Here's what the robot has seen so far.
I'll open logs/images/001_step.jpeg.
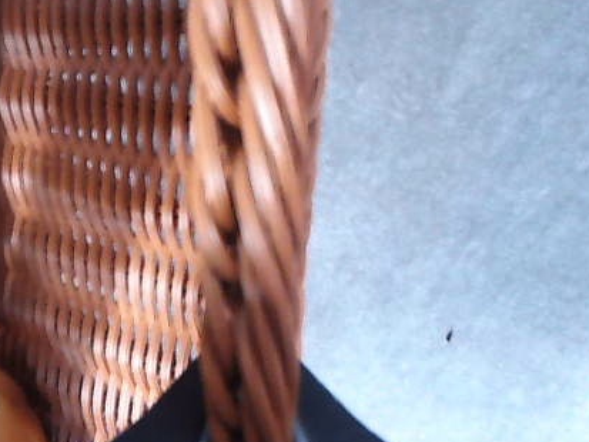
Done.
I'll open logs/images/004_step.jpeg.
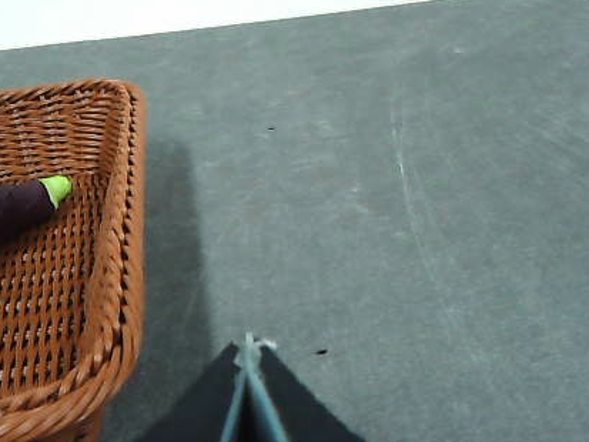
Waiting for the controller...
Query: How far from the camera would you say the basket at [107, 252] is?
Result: about 0.262m
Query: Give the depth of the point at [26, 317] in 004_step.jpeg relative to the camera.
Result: about 0.303m
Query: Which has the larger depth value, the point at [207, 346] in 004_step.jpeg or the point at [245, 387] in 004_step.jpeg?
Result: the point at [207, 346] in 004_step.jpeg
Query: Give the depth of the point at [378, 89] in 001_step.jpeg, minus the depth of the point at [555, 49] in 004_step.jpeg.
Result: -0.309m
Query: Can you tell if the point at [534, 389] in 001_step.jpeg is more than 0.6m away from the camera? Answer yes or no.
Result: no
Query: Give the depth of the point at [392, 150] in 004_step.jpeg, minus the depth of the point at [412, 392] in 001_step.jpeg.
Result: 0.143m
